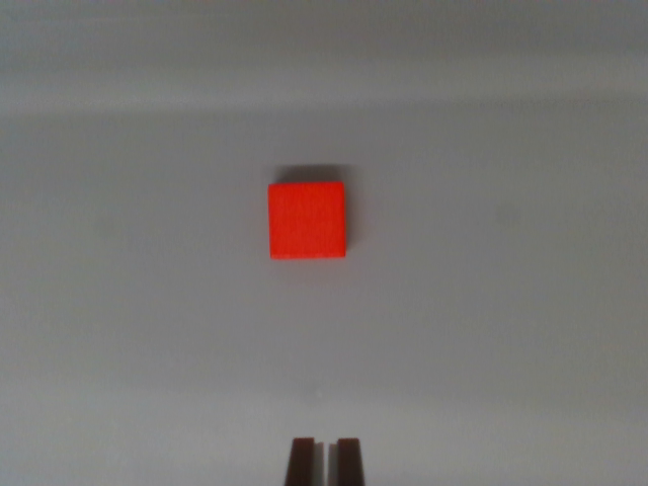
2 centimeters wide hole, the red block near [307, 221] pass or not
Nope
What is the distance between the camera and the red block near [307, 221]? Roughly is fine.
~0.36 meters
